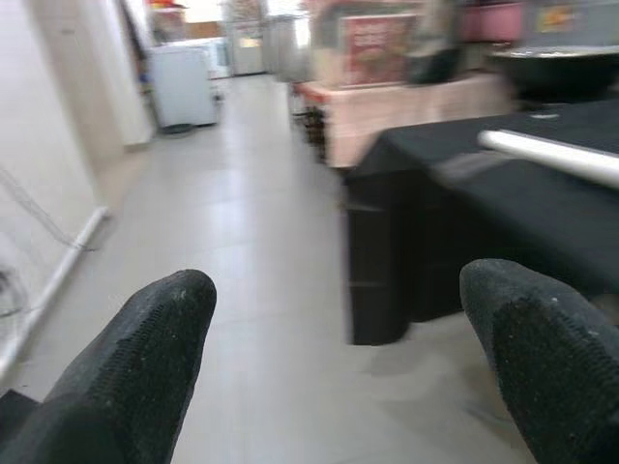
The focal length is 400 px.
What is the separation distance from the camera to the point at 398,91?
1.081 m

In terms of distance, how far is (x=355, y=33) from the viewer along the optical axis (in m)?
1.027

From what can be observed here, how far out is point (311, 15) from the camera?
3.573 feet

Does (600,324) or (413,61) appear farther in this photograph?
(413,61)

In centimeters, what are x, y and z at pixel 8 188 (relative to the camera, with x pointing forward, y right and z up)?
(123.8, -96.6, 14.0)

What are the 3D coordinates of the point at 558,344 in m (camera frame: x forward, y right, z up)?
(0.067, 0.042, -0.019)

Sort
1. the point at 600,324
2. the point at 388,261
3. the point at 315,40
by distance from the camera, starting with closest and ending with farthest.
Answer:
1. the point at 600,324
2. the point at 388,261
3. the point at 315,40

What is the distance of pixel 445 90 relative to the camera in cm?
109.8

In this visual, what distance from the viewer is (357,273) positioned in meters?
0.878

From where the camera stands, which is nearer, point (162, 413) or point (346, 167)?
point (162, 413)

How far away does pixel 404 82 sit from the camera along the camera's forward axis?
108.1cm

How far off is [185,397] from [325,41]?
1.167 meters

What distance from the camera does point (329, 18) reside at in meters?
1.043

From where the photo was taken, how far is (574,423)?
2.46 inches

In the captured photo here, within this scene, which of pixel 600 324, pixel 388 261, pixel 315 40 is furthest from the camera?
pixel 315 40

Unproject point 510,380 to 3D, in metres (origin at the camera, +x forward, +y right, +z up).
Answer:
(0.078, 0.039, -0.029)

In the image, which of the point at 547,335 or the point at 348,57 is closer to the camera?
the point at 547,335

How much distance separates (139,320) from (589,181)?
0.541m

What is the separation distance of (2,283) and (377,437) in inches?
44.73

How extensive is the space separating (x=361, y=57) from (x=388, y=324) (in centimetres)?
70.1

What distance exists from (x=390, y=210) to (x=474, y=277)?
705 mm

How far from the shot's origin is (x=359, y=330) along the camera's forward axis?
3.203 feet

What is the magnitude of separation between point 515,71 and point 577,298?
1.016 metres
